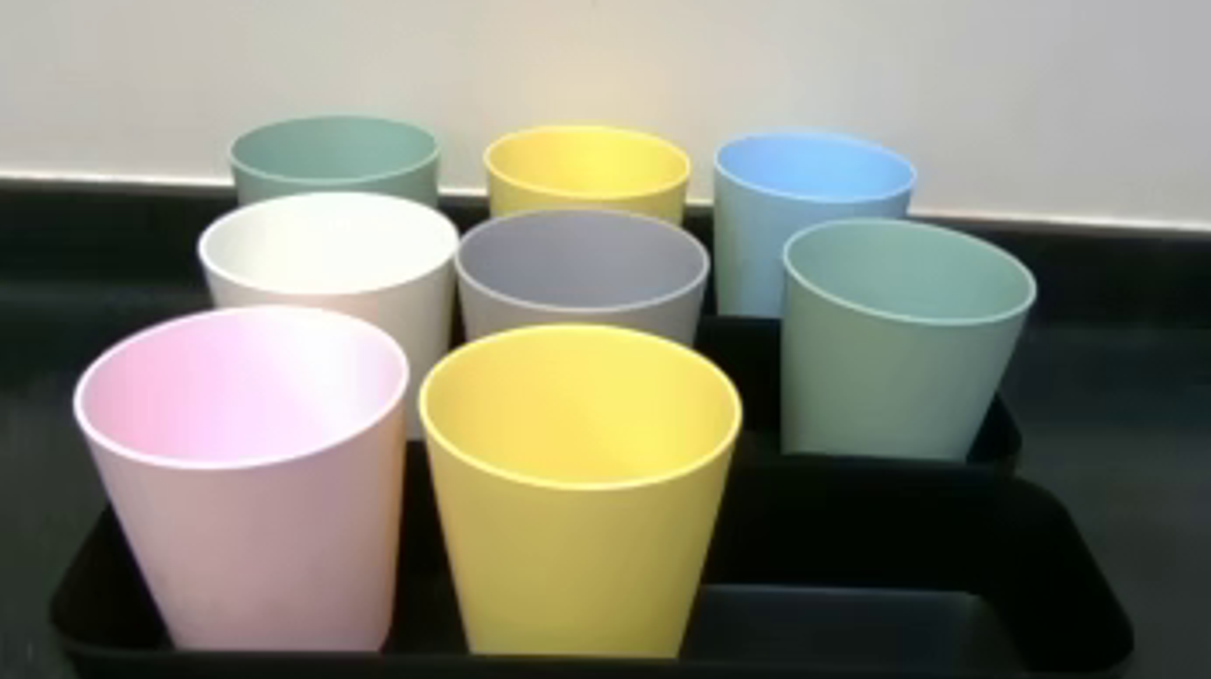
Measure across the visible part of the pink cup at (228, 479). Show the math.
True size: about 6.6 cm
Edge pixels: (103, 479), (400, 479)
Apparent size = 400 - 103 = 297 px
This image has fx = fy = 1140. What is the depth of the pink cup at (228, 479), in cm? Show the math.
Distance from the camera = focal length * true size / apparent size = 1140 * 6.6 / 297 = 25.3 cm
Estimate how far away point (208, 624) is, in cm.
27.3
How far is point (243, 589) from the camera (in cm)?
26.3
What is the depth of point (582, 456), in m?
0.297
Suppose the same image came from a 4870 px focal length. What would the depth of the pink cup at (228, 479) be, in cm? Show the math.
Distance from the camera = focal length * true size / apparent size = 4870 * 6.6 / 297 = 108.2 cm
